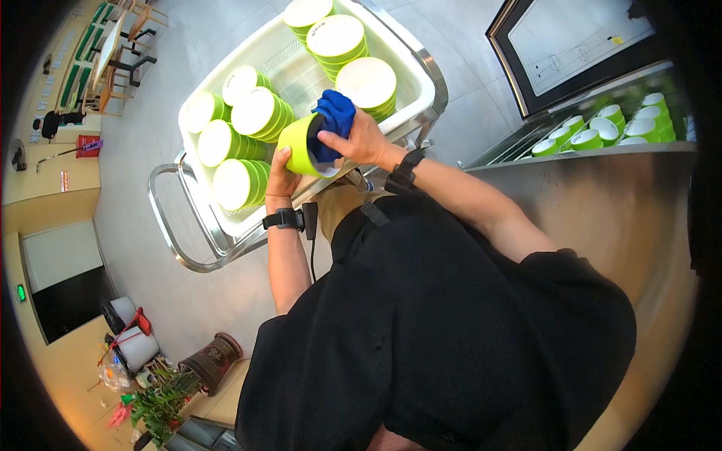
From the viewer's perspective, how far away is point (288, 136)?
0.326 metres

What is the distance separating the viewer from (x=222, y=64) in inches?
15.97

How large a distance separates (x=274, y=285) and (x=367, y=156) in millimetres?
260

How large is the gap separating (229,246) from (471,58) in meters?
1.575

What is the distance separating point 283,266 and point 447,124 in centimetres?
112.6

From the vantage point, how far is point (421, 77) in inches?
14.26

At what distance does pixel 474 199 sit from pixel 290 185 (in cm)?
30.0

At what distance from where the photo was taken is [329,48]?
0.341 m

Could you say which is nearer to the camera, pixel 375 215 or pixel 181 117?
pixel 375 215

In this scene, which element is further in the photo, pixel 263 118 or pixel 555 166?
pixel 555 166

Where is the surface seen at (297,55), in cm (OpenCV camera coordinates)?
(-15.9, -45.5, 51.6)

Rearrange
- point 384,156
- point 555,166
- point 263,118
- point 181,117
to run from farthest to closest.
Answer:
point 555,166 > point 181,117 > point 263,118 > point 384,156

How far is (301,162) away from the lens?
0.326 metres

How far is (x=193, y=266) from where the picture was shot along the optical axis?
0.572 metres

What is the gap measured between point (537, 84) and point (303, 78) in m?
0.996

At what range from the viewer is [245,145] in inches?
18.79

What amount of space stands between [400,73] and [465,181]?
0.283 metres

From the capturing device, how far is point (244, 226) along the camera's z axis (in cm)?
45.8

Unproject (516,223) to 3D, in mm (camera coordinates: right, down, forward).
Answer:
(196, 6, 228)

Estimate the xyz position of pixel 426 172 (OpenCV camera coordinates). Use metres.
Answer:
(0.107, -0.066, 0.324)

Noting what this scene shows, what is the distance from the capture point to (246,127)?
411 millimetres

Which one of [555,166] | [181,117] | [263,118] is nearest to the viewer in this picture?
[263,118]
